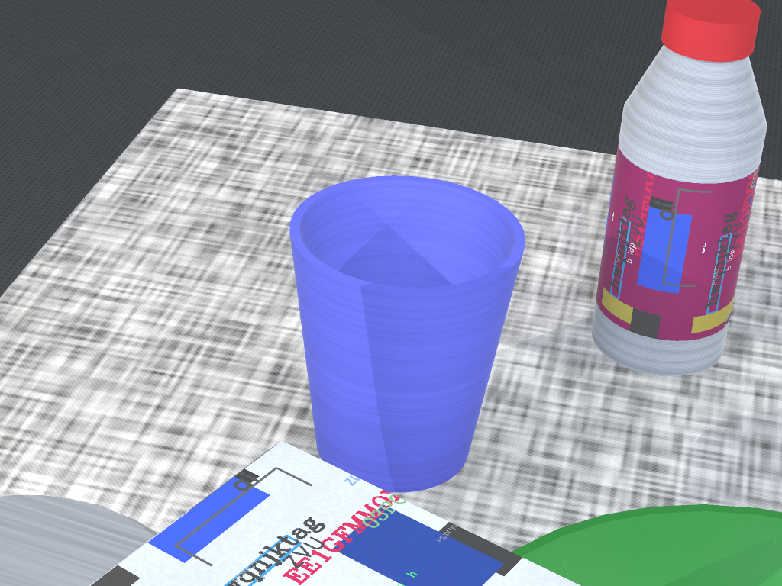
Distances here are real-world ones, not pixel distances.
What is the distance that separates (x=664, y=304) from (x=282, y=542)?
32.9cm

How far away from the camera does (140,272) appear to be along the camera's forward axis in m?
0.613

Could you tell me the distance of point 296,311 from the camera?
0.596m

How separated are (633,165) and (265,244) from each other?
0.161 meters

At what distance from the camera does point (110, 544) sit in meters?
0.317

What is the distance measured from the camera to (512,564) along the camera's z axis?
0.249 metres

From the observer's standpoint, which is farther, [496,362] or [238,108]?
[238,108]

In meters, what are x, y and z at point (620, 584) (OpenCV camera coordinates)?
(0.063, 0.080, 0.446)

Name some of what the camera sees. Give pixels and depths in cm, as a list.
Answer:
- bottle (682,194): 53.6 cm

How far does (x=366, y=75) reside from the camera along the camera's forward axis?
2.556 m

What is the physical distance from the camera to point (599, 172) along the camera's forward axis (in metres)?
0.705

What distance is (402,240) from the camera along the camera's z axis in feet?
1.721

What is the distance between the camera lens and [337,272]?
46.6 cm

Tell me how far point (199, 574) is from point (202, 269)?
380 mm

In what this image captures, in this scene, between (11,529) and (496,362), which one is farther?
(496,362)

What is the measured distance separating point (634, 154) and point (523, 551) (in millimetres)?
164

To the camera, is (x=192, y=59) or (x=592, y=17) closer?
(x=192, y=59)

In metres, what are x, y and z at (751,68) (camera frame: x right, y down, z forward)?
(0.118, -0.073, 0.533)
